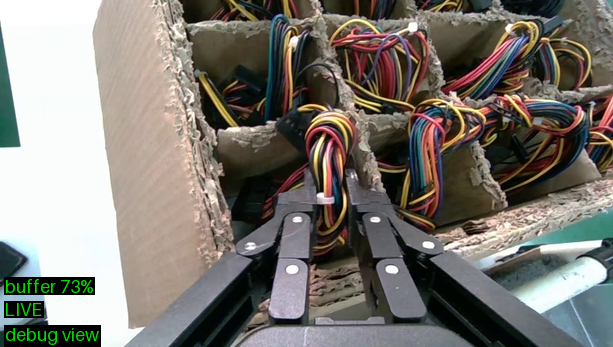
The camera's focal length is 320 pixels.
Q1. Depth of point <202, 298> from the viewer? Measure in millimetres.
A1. 79 mm or so.

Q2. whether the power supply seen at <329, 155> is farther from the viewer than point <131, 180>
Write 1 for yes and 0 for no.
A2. 0

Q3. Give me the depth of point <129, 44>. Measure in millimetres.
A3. I'd estimate 201 mm.

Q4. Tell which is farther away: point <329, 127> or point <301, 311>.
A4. Looks like point <329, 127>.

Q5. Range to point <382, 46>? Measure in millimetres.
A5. It's about 206 mm away.

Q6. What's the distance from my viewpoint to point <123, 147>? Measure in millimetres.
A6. I'd estimate 220 mm.

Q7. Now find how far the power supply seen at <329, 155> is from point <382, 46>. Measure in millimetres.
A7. Just about 108 mm.

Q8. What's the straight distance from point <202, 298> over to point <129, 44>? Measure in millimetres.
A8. Looks like 191 mm.

